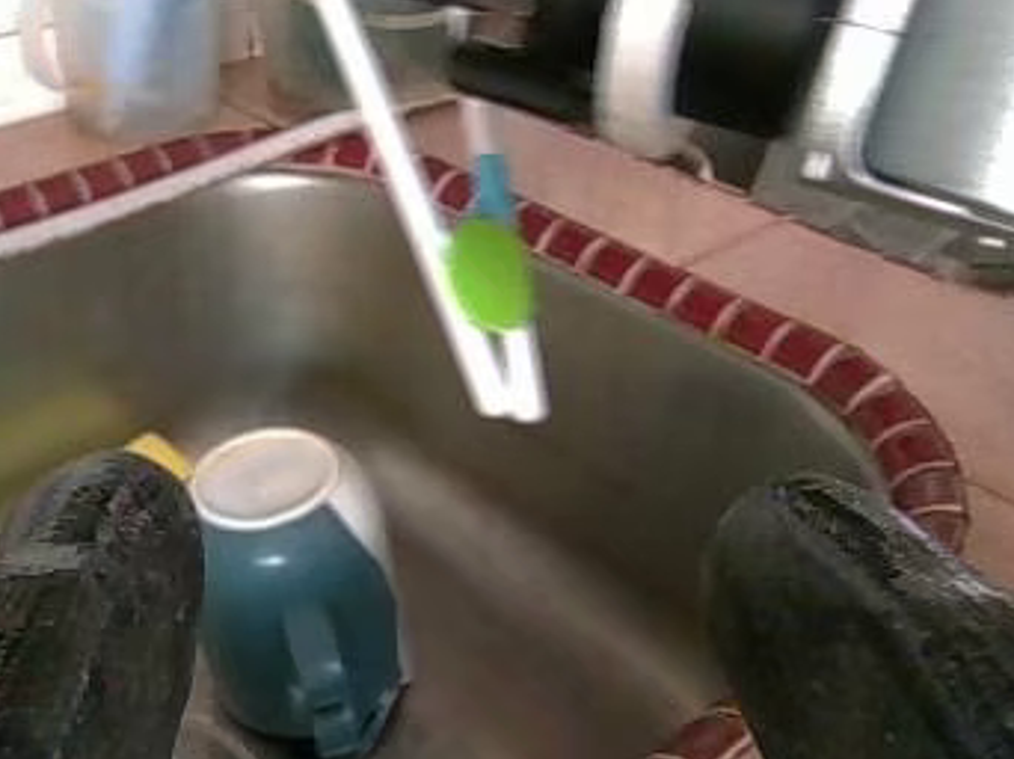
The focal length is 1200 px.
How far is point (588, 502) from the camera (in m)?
0.472
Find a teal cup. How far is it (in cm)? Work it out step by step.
Position in the image: (297, 588)
Edges: (286, 431), (309, 742)
Apparent size = √((309 − 286)² + (742 − 431)²) = 312 px
Real size ≈ 11.2 cm
Depth = focal length × real size / apparent size = 1200 × 11.2 / 312 = 43.1 cm
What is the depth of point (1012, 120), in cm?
17.8
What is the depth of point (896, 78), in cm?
18.6
